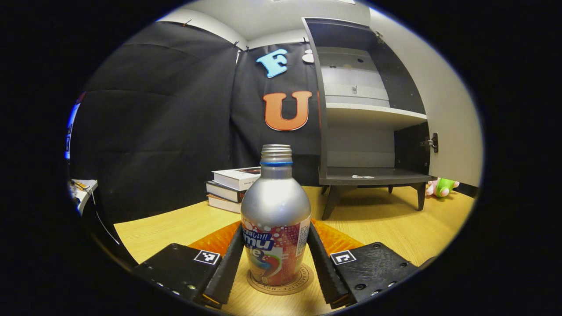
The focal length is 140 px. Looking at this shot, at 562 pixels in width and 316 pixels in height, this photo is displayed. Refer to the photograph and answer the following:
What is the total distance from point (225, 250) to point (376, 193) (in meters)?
0.636

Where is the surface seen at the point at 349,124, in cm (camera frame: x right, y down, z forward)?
(26.3, -14.3, 46.5)

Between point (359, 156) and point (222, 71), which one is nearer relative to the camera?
point (359, 156)

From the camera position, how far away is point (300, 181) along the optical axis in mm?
769

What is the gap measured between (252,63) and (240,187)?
1109 mm

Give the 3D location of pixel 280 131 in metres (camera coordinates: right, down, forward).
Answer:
(0.006, -0.180, 0.802)

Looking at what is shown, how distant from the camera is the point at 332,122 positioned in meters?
0.453

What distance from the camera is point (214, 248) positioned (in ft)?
0.266

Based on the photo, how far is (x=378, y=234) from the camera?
8.58 inches

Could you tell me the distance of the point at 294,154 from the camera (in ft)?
2.535

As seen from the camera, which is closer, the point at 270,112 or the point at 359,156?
the point at 359,156

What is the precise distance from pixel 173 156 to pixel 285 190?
0.775 m

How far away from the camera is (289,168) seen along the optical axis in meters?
0.113

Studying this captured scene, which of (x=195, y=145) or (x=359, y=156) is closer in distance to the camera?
(x=359, y=156)

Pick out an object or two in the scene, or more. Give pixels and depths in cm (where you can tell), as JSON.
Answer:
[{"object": "wooden table", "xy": [167, 228]}, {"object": "cabinet", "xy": [369, 114], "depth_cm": 30.1}, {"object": "bottle", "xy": [274, 219], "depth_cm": 9.2}, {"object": "round coaster", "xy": [303, 281]}]

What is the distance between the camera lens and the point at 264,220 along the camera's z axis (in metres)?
0.092

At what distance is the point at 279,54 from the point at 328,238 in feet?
4.225

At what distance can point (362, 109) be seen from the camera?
275 millimetres
